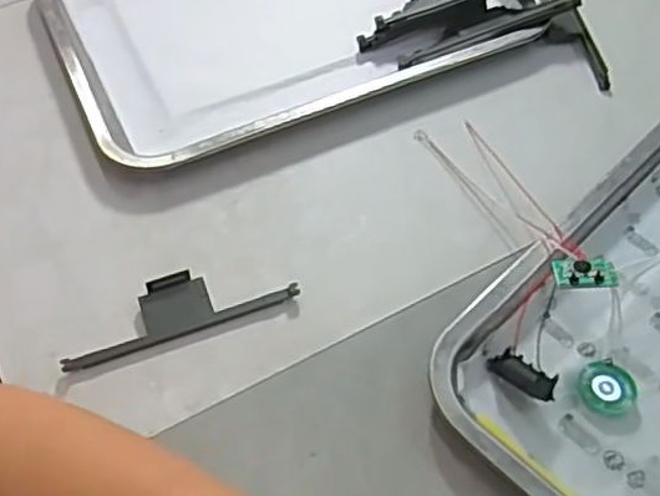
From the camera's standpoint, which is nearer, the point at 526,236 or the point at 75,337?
the point at 75,337

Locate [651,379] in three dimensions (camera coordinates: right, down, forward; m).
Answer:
(0.168, 0.068, 0.429)

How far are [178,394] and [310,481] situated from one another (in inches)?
3.32

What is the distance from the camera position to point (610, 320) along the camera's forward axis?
0.447 meters

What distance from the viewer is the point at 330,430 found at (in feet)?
1.347

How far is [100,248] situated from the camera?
45.9 cm

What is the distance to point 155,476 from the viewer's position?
29.8 cm

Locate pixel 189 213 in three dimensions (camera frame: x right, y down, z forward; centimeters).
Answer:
(-9.0, -2.2, 48.2)

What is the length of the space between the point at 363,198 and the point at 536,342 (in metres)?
0.135

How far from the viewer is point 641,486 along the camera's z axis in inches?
15.63

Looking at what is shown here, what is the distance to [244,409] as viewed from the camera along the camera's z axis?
41.5 cm

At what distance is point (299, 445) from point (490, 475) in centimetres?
9.6

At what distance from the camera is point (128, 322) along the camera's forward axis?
441 millimetres

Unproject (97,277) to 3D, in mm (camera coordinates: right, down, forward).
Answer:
(-139, 18, 448)

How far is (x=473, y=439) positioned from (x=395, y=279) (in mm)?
109

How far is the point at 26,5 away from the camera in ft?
1.970

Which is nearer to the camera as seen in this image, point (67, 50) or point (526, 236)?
point (526, 236)

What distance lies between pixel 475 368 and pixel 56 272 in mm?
246

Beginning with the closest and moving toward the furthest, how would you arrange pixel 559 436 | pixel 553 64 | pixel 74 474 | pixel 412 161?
pixel 74 474 < pixel 559 436 < pixel 412 161 < pixel 553 64

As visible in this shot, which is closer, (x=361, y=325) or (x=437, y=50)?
(x=361, y=325)

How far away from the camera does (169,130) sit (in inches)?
20.63

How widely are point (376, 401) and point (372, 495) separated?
0.163 ft

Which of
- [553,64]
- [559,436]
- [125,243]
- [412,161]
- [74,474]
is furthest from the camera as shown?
[553,64]
